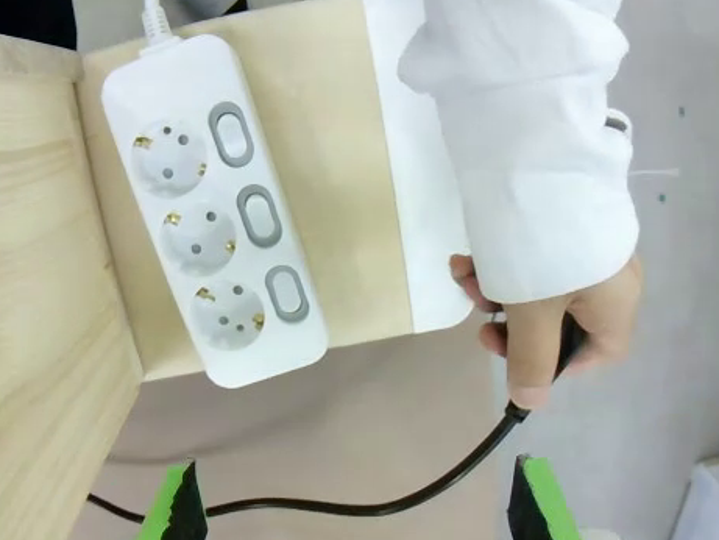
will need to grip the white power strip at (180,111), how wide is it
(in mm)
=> about 70 mm
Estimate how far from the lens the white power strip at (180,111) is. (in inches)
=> about 10 in
